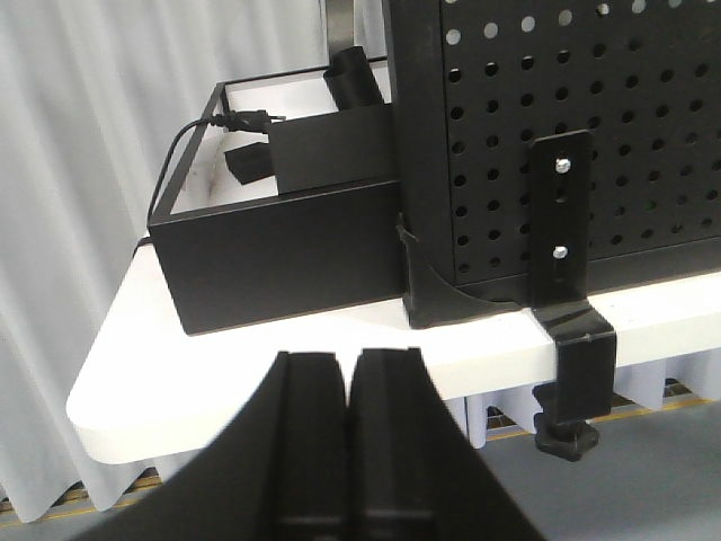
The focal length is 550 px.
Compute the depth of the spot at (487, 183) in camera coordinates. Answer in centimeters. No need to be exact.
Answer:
~26 cm
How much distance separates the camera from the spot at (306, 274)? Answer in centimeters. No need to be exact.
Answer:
~31 cm
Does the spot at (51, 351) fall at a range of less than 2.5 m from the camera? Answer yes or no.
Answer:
yes
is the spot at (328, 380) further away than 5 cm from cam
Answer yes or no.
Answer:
yes
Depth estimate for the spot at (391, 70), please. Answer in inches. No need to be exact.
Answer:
~9 in
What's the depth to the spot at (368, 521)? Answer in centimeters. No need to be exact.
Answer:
~7 cm
